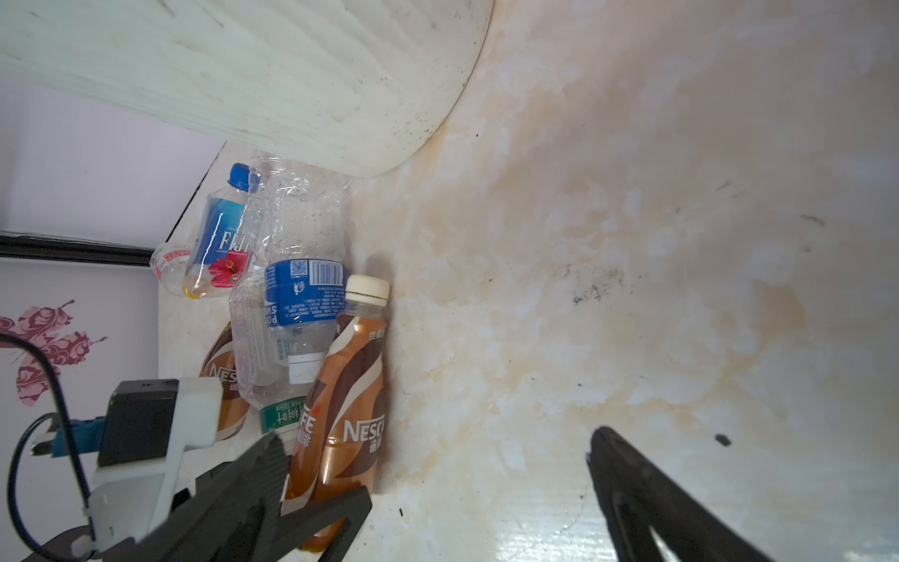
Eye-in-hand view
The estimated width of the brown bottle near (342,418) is 54 millimeters.
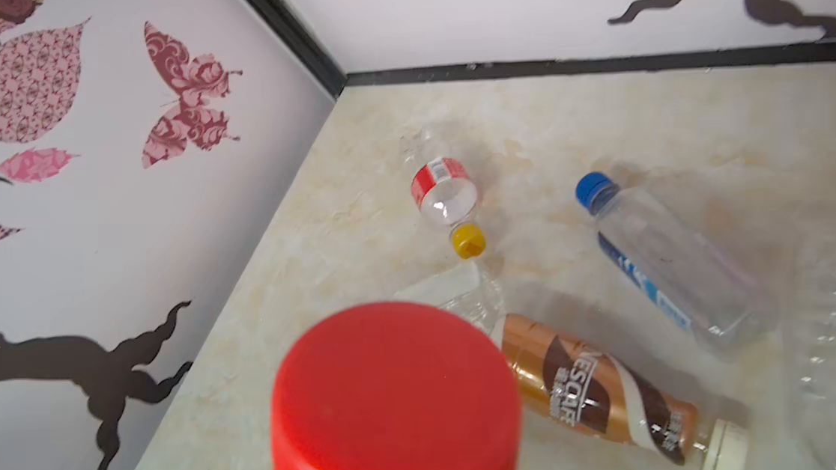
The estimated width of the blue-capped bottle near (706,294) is 54 millimeters.
